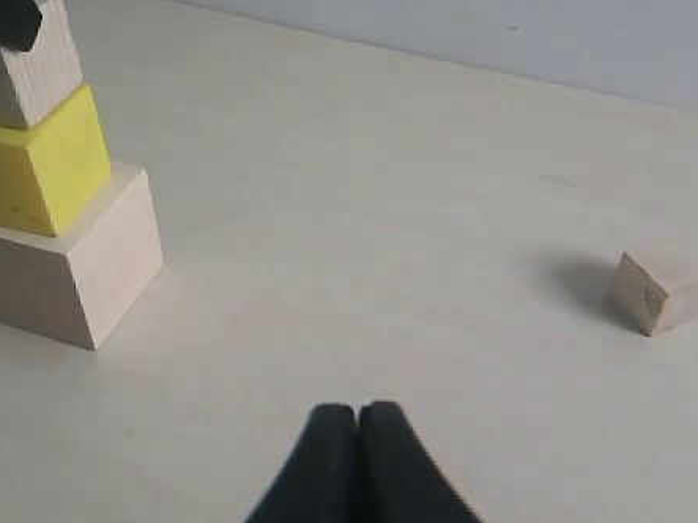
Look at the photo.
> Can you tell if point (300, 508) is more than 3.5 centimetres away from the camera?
Yes
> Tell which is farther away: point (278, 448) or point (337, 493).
Point (278, 448)
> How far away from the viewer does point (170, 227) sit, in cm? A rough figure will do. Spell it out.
Fifty-five centimetres
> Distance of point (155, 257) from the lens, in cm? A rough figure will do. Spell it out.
Fifty-one centimetres
